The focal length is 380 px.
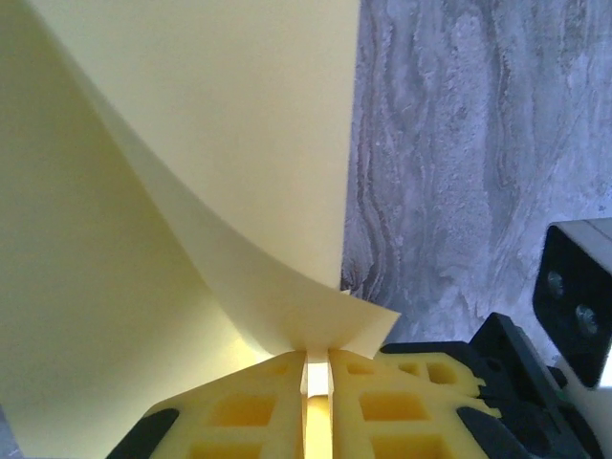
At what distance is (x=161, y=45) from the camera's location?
0.067m

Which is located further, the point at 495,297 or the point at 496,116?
the point at 495,297

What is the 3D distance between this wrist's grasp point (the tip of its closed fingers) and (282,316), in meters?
0.016

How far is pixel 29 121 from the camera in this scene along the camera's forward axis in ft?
0.203

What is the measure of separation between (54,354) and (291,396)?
0.159 feet

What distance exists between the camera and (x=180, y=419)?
6.0cm

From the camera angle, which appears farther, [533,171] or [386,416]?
[533,171]

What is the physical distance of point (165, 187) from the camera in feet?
0.254

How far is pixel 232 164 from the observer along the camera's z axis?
0.086 m

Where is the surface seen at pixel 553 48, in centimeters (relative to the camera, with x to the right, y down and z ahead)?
(14.9, -11.2, 22.8)

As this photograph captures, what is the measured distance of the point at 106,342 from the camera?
0.079 metres

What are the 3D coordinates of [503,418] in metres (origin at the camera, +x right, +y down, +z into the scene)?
(0.063, 0.062, 0.122)

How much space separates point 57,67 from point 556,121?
31.6 cm

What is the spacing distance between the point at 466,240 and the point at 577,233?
0.099 meters

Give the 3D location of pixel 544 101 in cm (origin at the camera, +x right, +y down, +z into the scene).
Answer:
(15.5, -8.5, 24.5)

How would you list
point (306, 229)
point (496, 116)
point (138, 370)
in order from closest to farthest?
point (138, 370)
point (306, 229)
point (496, 116)

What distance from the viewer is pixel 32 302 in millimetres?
70

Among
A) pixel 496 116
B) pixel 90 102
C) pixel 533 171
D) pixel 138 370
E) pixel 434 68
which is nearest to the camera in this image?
pixel 90 102

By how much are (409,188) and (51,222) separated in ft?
0.419

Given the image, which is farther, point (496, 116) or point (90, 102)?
point (496, 116)

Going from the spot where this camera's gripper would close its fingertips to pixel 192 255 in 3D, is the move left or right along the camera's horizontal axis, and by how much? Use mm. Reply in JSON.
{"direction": "left", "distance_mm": 29}

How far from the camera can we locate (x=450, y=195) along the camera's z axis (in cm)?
18.8

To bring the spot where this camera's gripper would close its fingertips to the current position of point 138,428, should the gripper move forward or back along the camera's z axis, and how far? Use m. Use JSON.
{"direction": "back", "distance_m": 0.035}

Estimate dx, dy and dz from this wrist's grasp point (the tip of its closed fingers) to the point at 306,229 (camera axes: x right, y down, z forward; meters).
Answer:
(-0.003, -0.035, 0.021)

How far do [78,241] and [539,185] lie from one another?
32.1cm

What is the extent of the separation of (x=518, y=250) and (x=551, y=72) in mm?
135

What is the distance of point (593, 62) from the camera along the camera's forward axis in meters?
0.300
